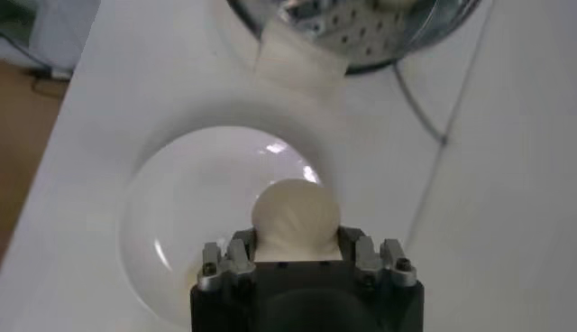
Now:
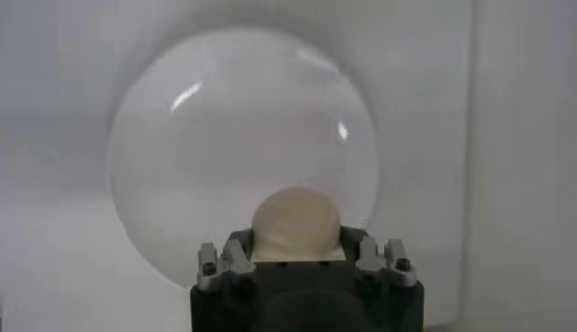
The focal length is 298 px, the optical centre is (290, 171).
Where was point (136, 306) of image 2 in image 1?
[101, 305]
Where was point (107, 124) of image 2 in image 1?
[136, 163]
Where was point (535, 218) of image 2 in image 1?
out of view
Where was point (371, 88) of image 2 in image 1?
[341, 198]
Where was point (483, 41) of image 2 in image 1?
[436, 190]
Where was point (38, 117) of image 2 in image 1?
[88, 142]
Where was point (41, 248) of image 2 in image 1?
[48, 238]
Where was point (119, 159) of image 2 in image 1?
[135, 195]
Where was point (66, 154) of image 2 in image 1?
[96, 175]
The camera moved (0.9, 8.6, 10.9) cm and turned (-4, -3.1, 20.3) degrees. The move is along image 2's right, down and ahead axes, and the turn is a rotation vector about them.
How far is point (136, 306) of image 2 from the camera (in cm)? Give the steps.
Match in image 1: (101, 305)
Lens distortion: small
Without the rotation = (101, 305) rotated by (4, 3.1, -20.3) degrees = (179, 328)
Parallax in x = 179 − 136 = 43 px
Pixels from centre = 179 − 290 = -111 px
Depth = (focal length × move right − pixels from centre × move ahead) ÷ parallax = (298 × 0.9 − (-111) × 10.9) ÷ 43 = (268.2 − (-1209.9)) ÷ 43 = 1478.1 ÷ 43 = 34.4 cm
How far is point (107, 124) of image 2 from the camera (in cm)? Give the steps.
Match in image 1: (136, 163)
Lens distortion: small
Without the rotation = (136, 163) rotated by (4, 3.1, -20.3) degrees = (159, 193)
Parallax in y = 193 − 124 = 69 px
Pixels from centre = 193 − 171 = 22 px
Depth = (focal length × move down − pixels from centre × move ahead) ÷ parallax = (298 × 8.6 − 22 × 10.9) ÷ 69 = (2562.8 − 239.8) ÷ 69 = 2323 ÷ 69 = 33.7 cm
